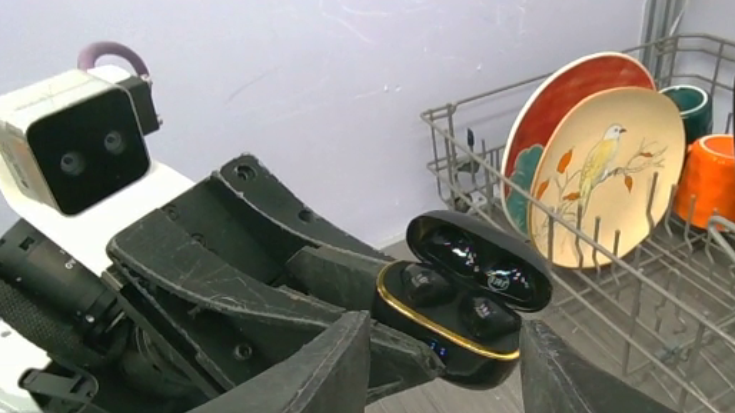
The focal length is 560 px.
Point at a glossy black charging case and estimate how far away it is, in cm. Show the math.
Position in the image: (509, 273)
Edges: (432, 347), (495, 229)
Size in pixels = √((495 - 432)² + (347 - 229)²) = 134 px
Actual size ≈ 4.3 cm
Distance = focal length · actual size / size in pixels = 560 · 4.3 / 134 = 18.0 cm
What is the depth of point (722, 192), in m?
0.602
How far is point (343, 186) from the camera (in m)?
0.707
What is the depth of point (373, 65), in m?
0.646
